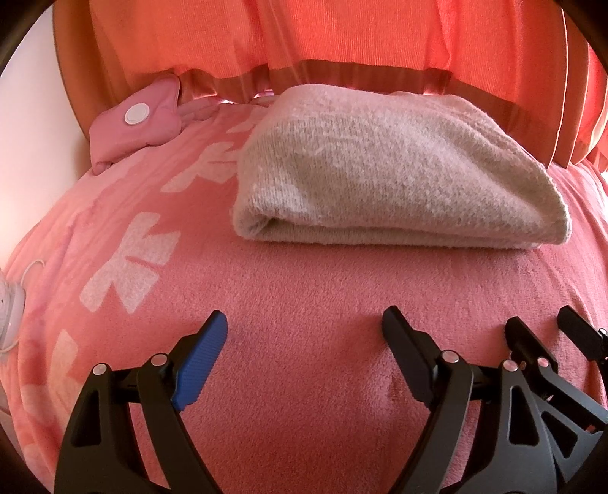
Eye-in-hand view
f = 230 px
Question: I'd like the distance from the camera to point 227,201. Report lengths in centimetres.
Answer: Roughly 19.2 cm from the viewpoint.

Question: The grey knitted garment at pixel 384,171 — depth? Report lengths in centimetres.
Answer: It's roughly 11.8 cm from the lens.

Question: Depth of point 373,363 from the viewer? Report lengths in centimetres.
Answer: Its depth is about 10.5 cm.

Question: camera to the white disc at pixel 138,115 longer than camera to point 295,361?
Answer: Yes.

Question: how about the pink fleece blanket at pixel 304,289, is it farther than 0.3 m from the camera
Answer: No.

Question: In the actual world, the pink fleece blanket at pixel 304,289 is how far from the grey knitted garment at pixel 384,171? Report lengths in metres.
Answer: Best guess: 0.081 m.

